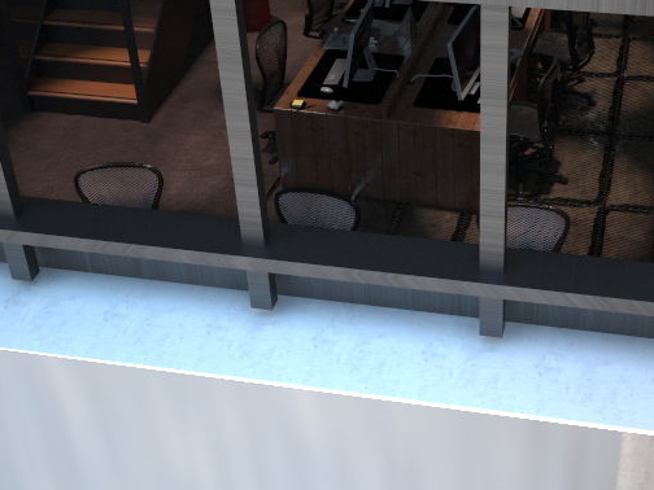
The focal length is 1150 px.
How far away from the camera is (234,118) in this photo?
279cm

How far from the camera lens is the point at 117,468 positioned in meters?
4.27

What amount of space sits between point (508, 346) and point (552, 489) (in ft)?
3.16

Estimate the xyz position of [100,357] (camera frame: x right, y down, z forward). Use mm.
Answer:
(-582, 288, 3075)

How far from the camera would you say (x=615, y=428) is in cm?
272

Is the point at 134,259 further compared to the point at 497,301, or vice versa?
the point at 134,259

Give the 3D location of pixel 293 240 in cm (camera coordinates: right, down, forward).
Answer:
(-8, -1, 301)

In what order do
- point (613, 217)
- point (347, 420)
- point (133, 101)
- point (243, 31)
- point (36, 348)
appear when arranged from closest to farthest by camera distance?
point (243, 31) < point (36, 348) < point (347, 420) < point (613, 217) < point (133, 101)

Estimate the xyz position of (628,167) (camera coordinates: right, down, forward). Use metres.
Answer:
(2.48, -0.63, 9.28)

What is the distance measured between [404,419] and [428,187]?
5.34m

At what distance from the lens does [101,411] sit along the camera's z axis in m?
4.10

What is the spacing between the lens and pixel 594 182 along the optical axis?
9.14 m

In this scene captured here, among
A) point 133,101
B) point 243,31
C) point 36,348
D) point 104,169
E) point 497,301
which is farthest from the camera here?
point 133,101

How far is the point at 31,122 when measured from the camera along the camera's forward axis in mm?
10513

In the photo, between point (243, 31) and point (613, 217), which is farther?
point (613, 217)

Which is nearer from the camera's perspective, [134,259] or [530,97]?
[134,259]

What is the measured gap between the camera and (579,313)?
2.98 meters

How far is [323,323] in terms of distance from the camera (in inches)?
123

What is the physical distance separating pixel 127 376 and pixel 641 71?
783cm

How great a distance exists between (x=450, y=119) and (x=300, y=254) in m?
5.86

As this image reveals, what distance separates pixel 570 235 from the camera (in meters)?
8.60

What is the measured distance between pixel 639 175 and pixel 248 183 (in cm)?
687

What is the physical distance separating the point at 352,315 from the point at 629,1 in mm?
1213
